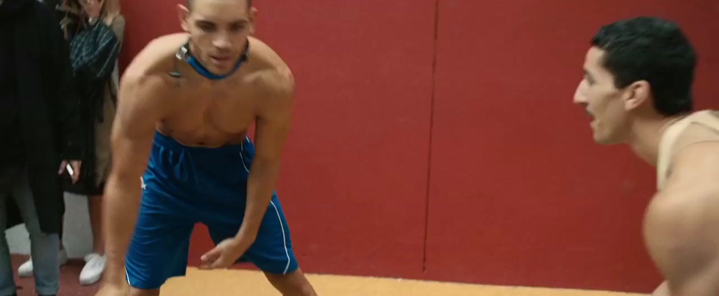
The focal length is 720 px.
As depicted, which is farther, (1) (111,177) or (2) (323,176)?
(2) (323,176)

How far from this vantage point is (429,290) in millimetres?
2605

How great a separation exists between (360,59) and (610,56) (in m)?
1.33

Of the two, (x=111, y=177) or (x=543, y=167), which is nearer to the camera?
(x=111, y=177)

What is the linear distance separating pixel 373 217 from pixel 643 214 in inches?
37.5

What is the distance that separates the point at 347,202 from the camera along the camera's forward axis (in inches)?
104

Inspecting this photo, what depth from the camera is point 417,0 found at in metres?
2.43

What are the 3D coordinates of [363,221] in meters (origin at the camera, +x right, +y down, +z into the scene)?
(0.01, 0.27, 2.65)

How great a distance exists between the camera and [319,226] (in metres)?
2.68

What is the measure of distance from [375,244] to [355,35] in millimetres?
778

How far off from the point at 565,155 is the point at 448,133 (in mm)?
414

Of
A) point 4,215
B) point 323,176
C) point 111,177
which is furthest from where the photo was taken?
point 323,176

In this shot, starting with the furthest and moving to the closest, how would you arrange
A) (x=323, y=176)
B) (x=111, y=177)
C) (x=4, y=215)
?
(x=323, y=176)
(x=4, y=215)
(x=111, y=177)

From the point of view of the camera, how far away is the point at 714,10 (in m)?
2.33

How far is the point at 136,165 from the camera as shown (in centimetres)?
155

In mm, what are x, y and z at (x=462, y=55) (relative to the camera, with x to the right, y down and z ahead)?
(350, -317, 2455)

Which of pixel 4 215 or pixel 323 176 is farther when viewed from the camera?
pixel 323 176

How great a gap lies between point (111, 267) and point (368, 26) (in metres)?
1.27

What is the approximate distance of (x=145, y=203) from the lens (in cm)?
185

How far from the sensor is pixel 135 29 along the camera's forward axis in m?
2.55

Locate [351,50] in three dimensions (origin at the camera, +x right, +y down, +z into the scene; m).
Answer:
(-0.03, -0.34, 2.49)

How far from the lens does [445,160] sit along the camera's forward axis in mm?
2551

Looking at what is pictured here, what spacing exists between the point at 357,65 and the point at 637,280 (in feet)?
4.18
